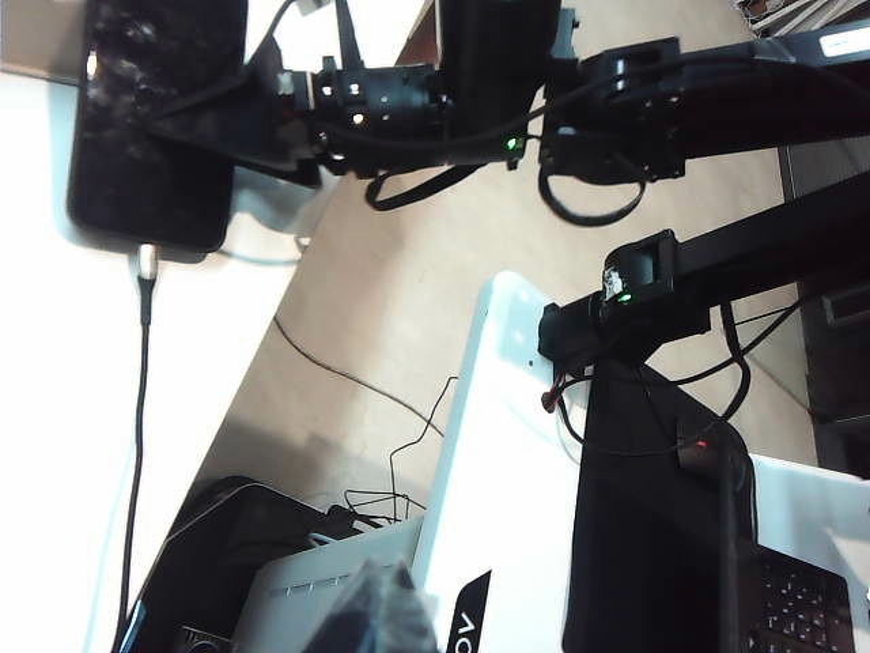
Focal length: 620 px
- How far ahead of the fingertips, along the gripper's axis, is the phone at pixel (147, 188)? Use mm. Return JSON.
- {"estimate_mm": 262}
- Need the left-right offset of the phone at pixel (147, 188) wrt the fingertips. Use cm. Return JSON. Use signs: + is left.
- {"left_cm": 15.4}
